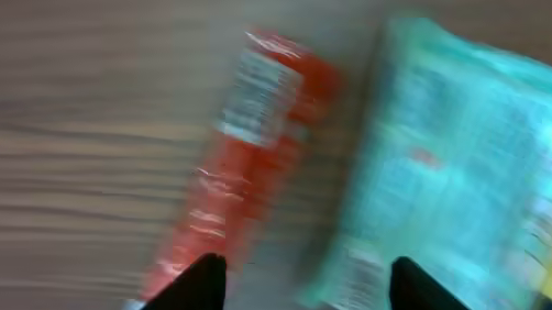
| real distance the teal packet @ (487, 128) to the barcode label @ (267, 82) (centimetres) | 8 |
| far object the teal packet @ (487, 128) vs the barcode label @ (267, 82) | barcode label |
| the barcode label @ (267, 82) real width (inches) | 1 |
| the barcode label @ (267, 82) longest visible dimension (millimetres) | 35 |
